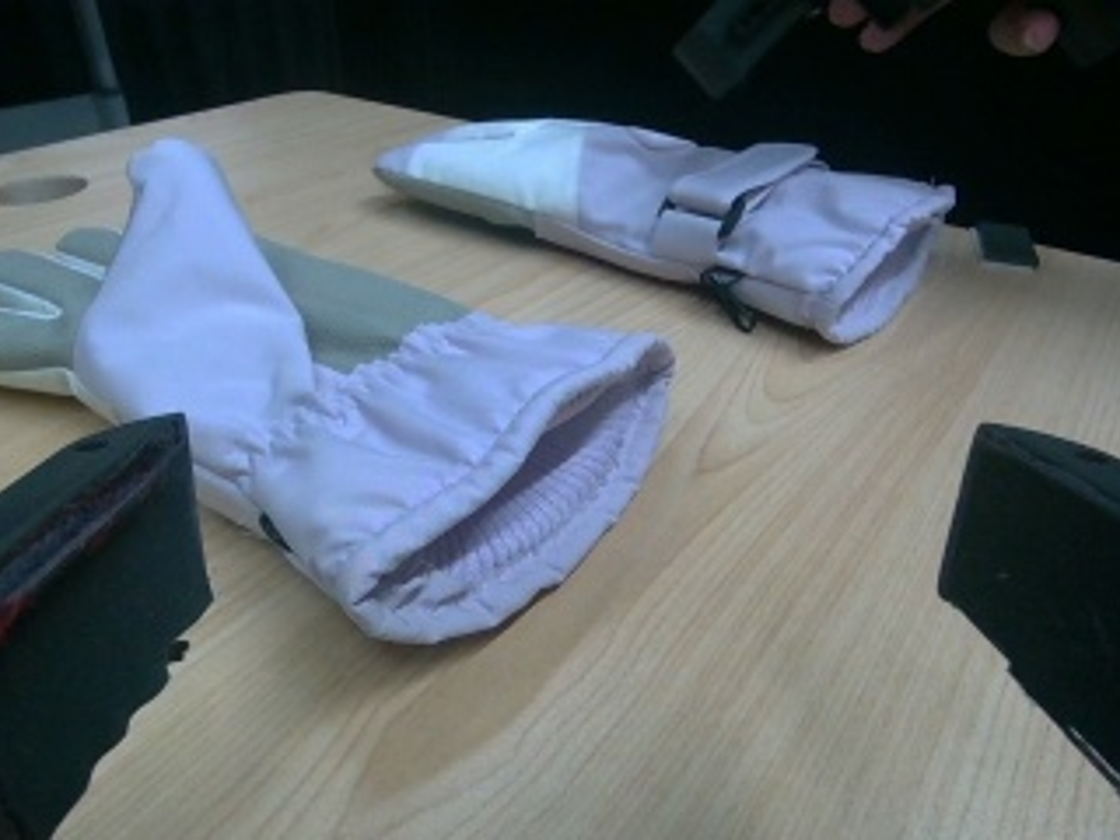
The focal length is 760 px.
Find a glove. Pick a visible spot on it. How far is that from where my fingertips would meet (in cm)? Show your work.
Where the fingertips would meet: pixel (565, 471), depth ≈ 11.4 cm
Glove: pixel (803, 239), depth ≈ 26.0 cm
Ahead = object depth - fingertip depth = 26.0 - 11.4 = 14.6 cm
Right of the fingertips ≈ 9.4 cm
Down from the fingertips ≈ -7.0 cm
Straight-line distance = sqrt(ahead^2 + right^2 + down^2) = sqrt(14.6^2 + 9.4^2 + (-7.0)^2) = 18.7 cm
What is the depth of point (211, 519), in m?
0.192
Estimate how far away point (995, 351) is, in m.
0.260
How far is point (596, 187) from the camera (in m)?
0.316
